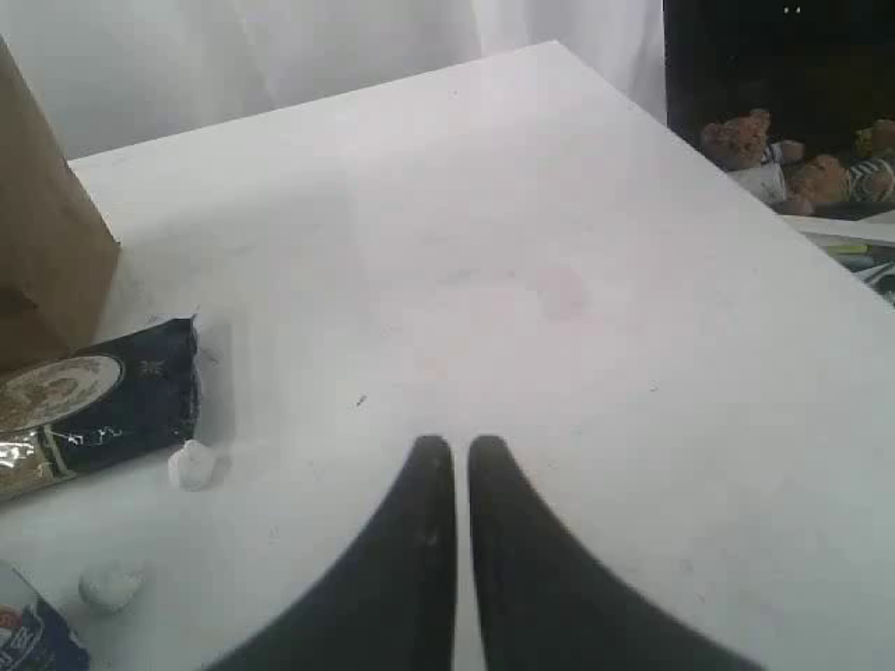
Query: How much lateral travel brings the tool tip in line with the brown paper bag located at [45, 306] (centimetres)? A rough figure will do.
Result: Roughly 23 centimeters to the left.
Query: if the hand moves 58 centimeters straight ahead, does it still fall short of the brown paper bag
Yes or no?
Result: no
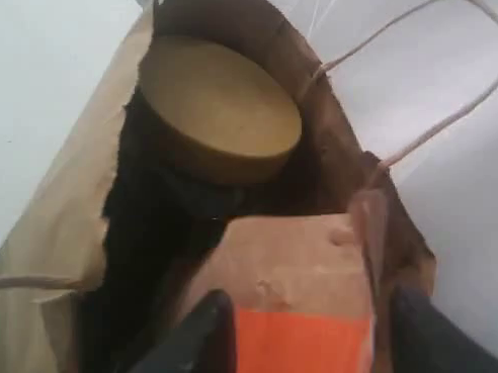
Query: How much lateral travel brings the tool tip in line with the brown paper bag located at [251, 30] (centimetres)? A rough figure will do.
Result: Roughly 3 centimeters to the left.
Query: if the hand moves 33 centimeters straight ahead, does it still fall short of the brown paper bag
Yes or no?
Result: no
